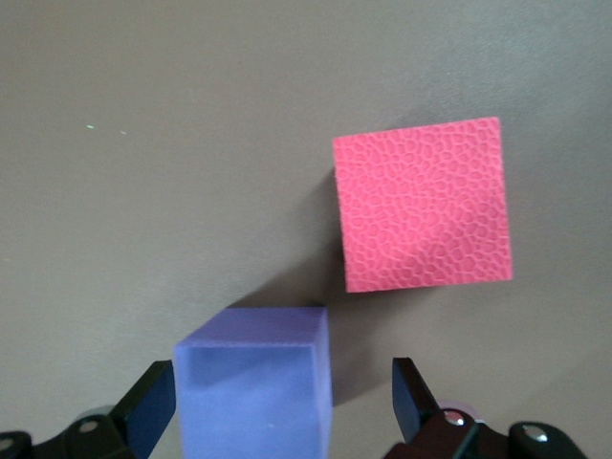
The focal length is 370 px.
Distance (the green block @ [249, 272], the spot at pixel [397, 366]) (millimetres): no green block visible
purple block pixel: [253, 382]
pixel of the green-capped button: not in this picture
